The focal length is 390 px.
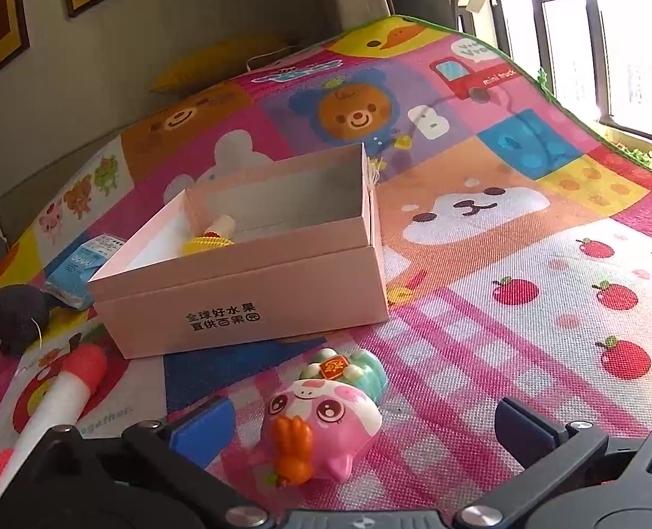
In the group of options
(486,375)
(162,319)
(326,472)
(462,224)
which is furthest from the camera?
(462,224)

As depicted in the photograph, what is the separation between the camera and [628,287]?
20.1 cm

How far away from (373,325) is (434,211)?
172 millimetres

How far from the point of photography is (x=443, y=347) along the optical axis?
0.661ft

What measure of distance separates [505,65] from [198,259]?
1.602 feet

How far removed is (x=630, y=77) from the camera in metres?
1.753

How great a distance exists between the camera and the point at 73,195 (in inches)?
20.00

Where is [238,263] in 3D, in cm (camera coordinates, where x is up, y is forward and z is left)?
(0.1, 22.5, 5.0)

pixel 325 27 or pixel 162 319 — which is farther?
pixel 325 27

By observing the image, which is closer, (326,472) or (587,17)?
(326,472)

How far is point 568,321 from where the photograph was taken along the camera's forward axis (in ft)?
0.621

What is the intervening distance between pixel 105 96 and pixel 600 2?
2.730 m

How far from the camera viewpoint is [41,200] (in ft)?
3.635

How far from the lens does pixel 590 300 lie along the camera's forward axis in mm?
200

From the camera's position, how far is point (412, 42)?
1.844 ft

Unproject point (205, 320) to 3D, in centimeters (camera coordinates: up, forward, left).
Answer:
(-3.4, 24.3, 7.7)

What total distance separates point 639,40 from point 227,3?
2.242 metres

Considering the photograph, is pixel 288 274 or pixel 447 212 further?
pixel 447 212

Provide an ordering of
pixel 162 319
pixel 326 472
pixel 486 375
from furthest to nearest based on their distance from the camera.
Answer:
pixel 162 319, pixel 486 375, pixel 326 472

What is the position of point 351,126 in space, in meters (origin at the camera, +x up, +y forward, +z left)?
(0.165, 0.454, -0.028)

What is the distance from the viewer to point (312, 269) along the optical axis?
22.1cm

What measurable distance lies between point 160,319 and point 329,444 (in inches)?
6.61

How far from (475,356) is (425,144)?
1.043 feet
